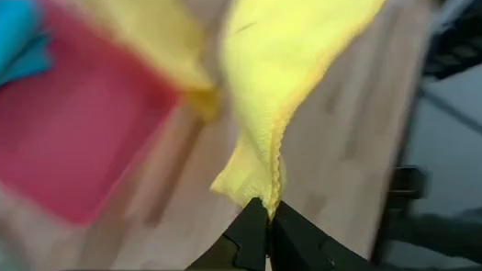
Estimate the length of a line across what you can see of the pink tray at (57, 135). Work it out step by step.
Physical size ~ 21.1 cm
Edges: (13, 188), (111, 45)
Size in the image = sqrt((111 - 13)**2 + (188 - 45)**2) = 173 px
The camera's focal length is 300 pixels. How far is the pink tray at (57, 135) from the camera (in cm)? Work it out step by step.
Depth = focal length * physical size / size in the image = 300 * 21.1 / 173 = 36.6 cm
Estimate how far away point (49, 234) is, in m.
0.344
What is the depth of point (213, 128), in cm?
42.2
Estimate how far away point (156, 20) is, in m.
0.413
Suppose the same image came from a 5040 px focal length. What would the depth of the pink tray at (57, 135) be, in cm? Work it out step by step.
Depth = focal length * physical size / size in the image = 5040 * 21.1 / 173 = 614.7 cm
